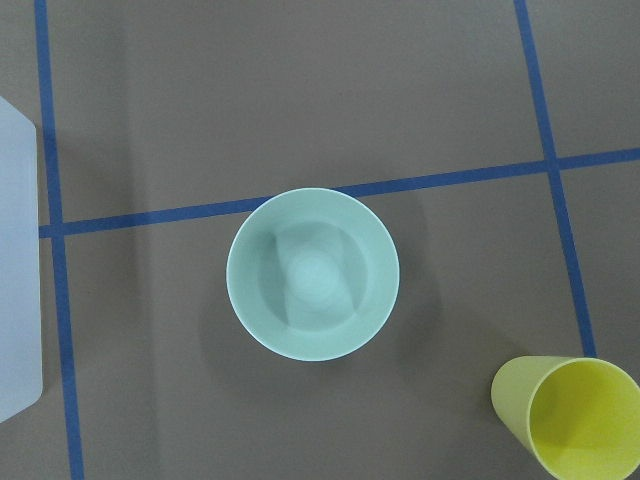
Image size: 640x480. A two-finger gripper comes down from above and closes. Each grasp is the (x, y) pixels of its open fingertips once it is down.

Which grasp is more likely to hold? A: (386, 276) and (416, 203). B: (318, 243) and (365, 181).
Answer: B

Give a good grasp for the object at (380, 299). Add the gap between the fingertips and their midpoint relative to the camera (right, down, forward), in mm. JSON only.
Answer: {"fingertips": [[221, 255], [264, 264]], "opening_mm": 32, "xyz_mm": [-57, 13, 344]}

